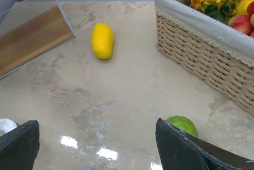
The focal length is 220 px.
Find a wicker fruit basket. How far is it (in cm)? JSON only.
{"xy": [205, 66], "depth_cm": 47.1}
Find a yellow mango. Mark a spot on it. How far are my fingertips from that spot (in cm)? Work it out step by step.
Where the fingertips would meet: at (96, 124), depth: about 14.9 cm
Yellow mango: at (102, 41), depth: about 60.3 cm
Ahead = object depth - fingertip depth = 60.3 - 14.9 = 45.4 cm
Right of the fingertips: about 1.3 cm
Down from the fingertips: about -17.3 cm
Total distance = sqrt(ahead^2 + right^2 + down^2) = sqrt(45.4^2 + 1.3^2 + (-17.3)^2) = 48.6 cm
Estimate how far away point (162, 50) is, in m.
0.57
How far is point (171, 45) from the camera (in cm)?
52.3
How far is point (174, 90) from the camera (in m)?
0.53
